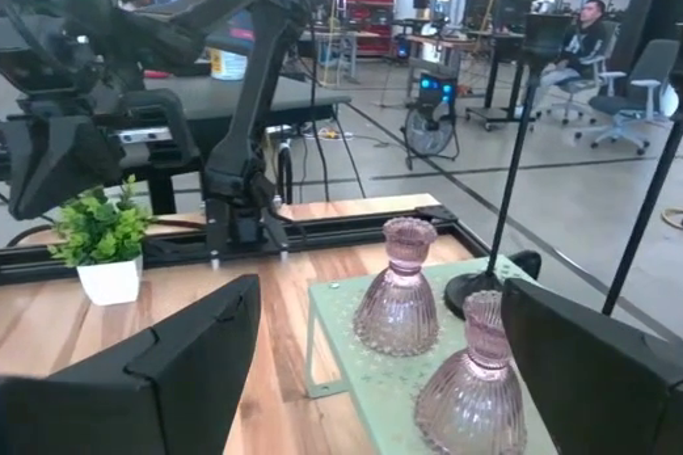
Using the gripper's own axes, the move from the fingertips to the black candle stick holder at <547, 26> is 12.0 cm to the right, 7.7 cm up and 20.4 cm forward.
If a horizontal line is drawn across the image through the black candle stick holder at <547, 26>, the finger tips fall below it.
